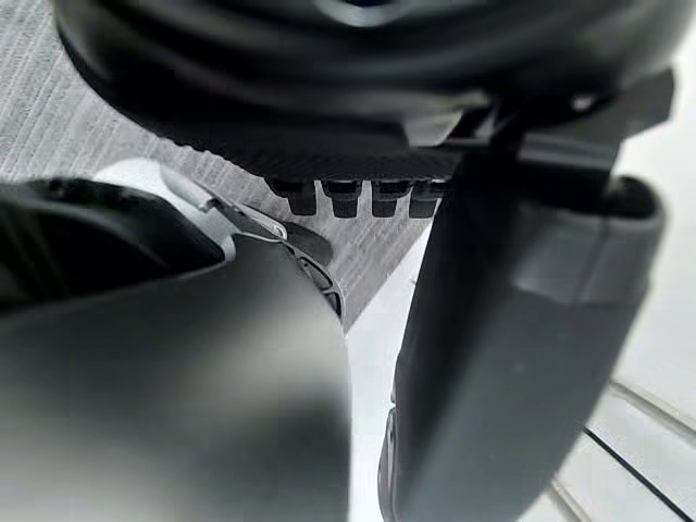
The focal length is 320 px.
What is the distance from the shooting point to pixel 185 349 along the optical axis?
7.4 centimetres

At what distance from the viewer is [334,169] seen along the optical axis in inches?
2.85

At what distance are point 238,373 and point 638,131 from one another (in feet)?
0.289

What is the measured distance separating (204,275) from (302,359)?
38 mm

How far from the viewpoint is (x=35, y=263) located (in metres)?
0.066

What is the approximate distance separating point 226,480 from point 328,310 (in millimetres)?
78

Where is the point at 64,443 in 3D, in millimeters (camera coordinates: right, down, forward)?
(-49, 28, 53)

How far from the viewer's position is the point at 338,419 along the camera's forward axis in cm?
9.1

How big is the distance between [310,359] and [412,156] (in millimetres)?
64

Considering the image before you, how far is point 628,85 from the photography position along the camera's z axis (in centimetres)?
4.3

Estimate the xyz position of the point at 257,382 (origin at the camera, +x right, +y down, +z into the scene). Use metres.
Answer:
(-0.026, 0.026, 0.080)

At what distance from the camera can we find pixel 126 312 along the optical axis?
0.071 metres

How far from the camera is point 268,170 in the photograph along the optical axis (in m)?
0.076

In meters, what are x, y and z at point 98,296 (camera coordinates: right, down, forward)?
(-0.058, 0.004, 0.071)

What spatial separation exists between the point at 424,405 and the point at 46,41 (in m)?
0.748

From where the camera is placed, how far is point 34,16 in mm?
461

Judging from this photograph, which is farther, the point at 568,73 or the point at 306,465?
the point at 306,465

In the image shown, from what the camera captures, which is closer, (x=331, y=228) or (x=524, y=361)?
(x=524, y=361)

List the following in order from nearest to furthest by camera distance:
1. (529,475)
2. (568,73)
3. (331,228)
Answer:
(568,73) < (529,475) < (331,228)

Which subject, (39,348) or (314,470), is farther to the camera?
(314,470)

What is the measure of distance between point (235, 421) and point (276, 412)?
0.010m

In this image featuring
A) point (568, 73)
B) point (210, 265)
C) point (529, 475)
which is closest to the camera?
point (568, 73)

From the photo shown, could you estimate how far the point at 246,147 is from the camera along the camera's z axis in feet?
0.205
